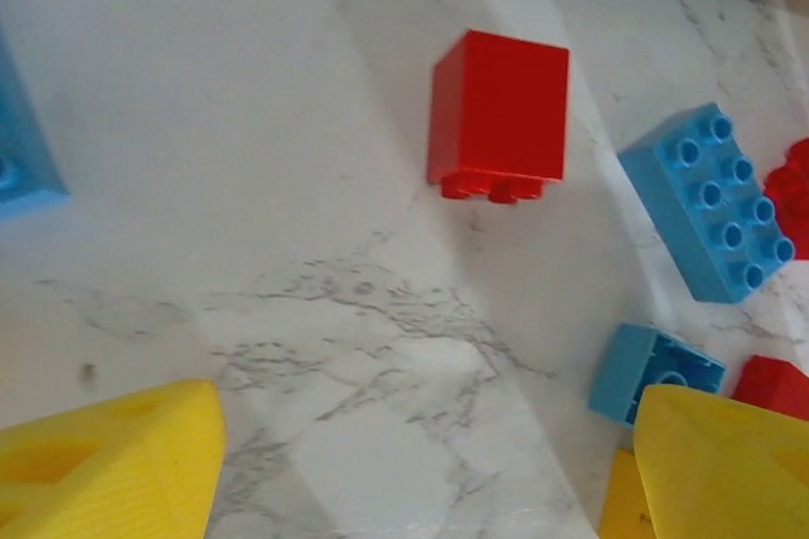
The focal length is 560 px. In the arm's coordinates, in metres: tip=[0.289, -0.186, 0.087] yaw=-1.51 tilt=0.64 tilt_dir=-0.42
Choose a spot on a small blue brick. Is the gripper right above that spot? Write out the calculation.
Small blue brick: pixel (643, 357)
Where the gripper would land: (348, 345)
Error right in the picture ≈ 0.089 m
Error up in the picture ≈ -0.004 m
Picture right, in the arm's axes = (cos(yaw), sin(yaw)) = (cos(-1.51), sin(-1.51)) = (0.061, -0.998)
Picture up, in the arm's axes = (-sin(yaw), cos(yaw)) = (0.998, 0.061)
Move = error right · picture right + error up · picture up = 0.089 · (0.061, -0.998) + (-0.004) · (0.998, 0.061) = (0.001, -0.089) m
Target = tip + move = (0.289, -0.186) + (0.001, -0.089) = (0.290, -0.275) m
Length of the move = √(0.001² + (-0.089)²) = 0.089 m
Lined up (within 0.02 m)? 0.089 ≥ 0.02, so no
